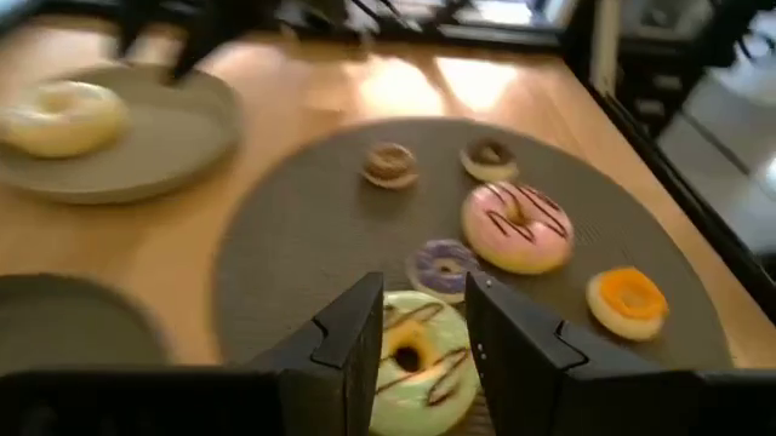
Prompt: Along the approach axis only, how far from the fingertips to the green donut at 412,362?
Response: 8 cm

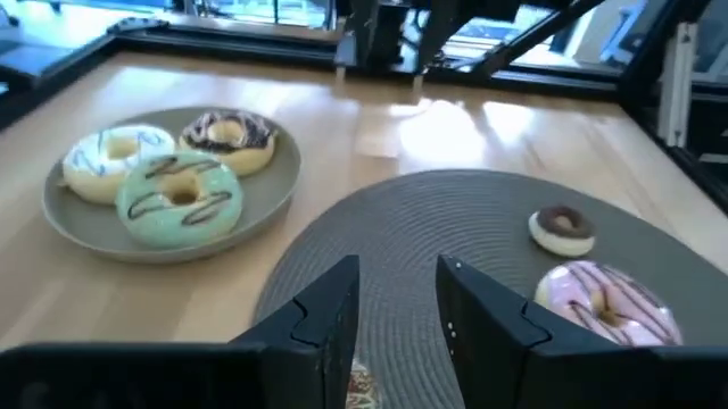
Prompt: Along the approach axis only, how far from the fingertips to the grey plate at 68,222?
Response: 15 cm

